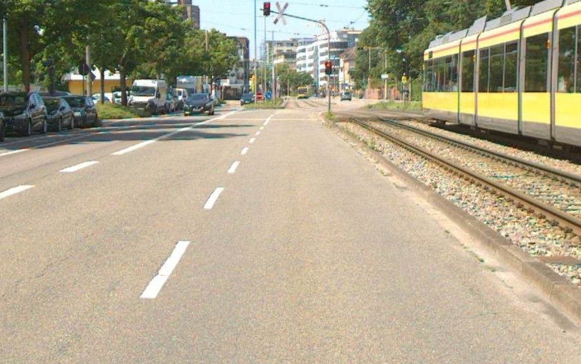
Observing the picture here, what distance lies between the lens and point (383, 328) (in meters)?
7.09

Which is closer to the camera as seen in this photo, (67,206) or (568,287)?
(568,287)

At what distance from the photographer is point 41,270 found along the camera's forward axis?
370 inches

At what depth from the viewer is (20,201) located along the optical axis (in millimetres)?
14933

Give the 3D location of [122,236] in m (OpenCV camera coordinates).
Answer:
(-1.74, 0.54, 11.51)

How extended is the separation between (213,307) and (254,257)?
2.25m

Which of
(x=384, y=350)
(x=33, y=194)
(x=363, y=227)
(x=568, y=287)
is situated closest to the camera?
(x=384, y=350)

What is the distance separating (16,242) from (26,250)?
0.59 meters

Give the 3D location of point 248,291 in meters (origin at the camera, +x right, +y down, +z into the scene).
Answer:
(-0.32, 0.79, 8.53)

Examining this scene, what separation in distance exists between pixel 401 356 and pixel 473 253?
4.16 meters

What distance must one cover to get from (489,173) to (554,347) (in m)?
14.0

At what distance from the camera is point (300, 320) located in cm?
734

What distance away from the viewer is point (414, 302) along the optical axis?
8062mm

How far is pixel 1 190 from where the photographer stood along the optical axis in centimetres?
1667

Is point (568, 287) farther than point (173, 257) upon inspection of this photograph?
No

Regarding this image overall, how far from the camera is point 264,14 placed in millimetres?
63446

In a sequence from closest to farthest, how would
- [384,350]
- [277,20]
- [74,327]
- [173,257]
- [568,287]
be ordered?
[384,350], [74,327], [568,287], [173,257], [277,20]

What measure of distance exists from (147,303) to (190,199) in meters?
7.62

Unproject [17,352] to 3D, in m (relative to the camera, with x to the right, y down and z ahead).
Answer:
(-1.59, 0.94, 6.54)

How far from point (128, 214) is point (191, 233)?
190cm

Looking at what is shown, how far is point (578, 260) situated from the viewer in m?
9.63

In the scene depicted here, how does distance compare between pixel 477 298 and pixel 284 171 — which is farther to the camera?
pixel 284 171

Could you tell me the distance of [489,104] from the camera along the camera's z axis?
31188mm
